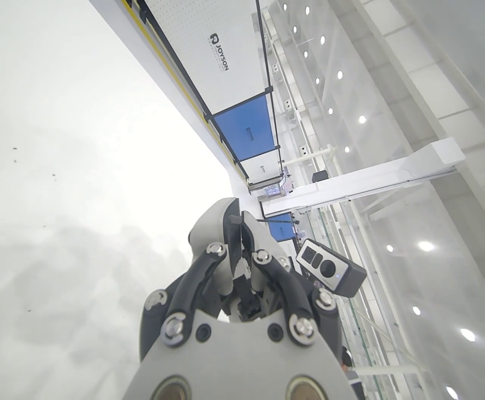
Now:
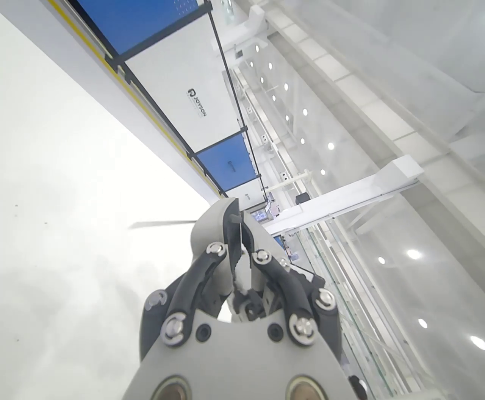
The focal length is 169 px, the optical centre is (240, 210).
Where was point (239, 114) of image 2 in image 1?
[265, 71]
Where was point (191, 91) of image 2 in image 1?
[214, 36]
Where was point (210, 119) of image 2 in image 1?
[232, 75]
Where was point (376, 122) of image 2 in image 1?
[421, 95]
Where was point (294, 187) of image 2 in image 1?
[313, 164]
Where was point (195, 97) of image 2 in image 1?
[218, 44]
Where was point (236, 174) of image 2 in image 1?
[253, 143]
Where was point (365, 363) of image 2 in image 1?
[351, 335]
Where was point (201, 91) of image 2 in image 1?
[225, 37]
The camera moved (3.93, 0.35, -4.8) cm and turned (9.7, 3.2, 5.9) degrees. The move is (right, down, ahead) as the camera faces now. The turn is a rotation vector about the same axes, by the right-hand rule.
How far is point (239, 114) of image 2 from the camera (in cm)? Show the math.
In image 1: (265, 71)
Lens distortion: small
Without the rotation = (265, 71) rotated by (-9.7, -3.2, -5.9) degrees = (242, 113)
Shift in x = 242 - 239 = 3 px, too small to triangulate
Depth by eye ≈ 215.1 cm
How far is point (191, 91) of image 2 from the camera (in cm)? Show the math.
In image 1: (214, 36)
Lens distortion: small
Without the rotation = (214, 36) rotated by (-9.7, -3.2, -5.9) degrees = (194, 88)
Shift in x = 194 - 191 = 3 px, too small to triangulate
Depth by eye ≈ 176.1 cm
